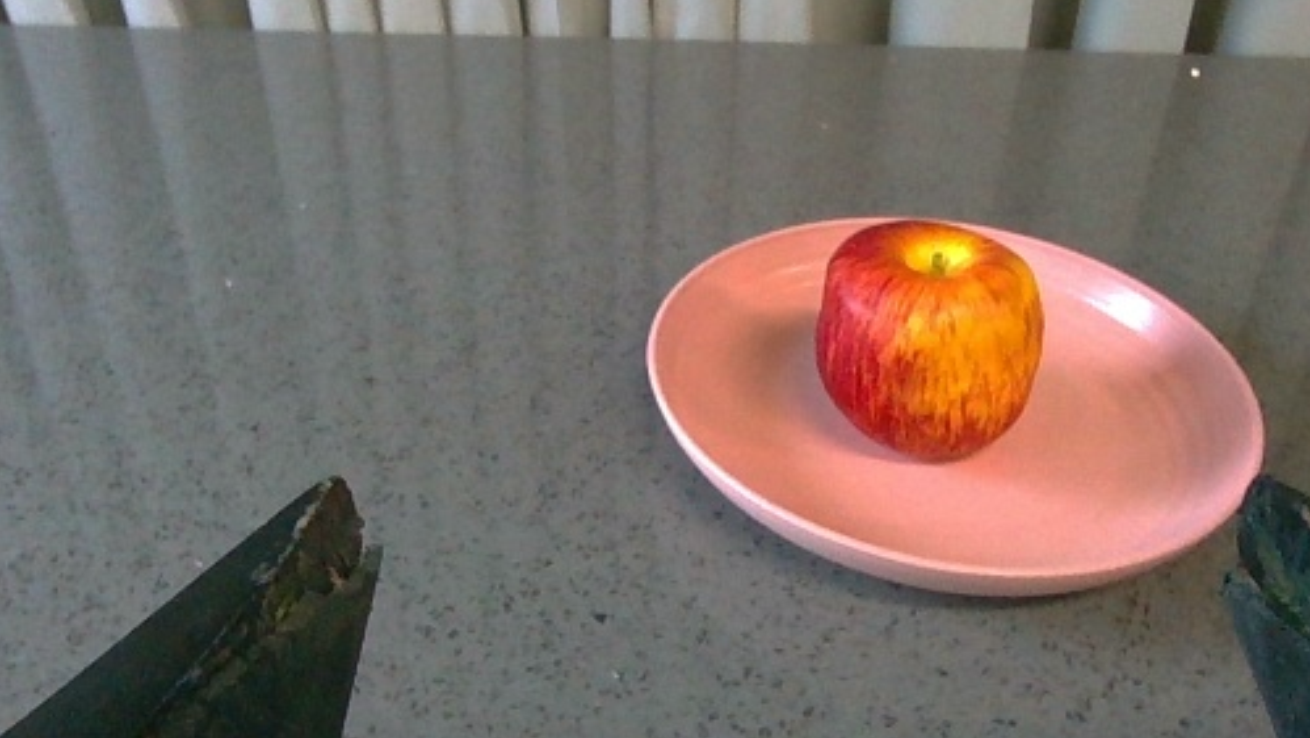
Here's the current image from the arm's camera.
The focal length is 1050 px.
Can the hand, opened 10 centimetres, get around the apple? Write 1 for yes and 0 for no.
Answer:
1
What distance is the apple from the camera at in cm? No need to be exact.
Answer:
30 centimetres
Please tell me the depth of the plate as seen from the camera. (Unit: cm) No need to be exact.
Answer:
33 centimetres
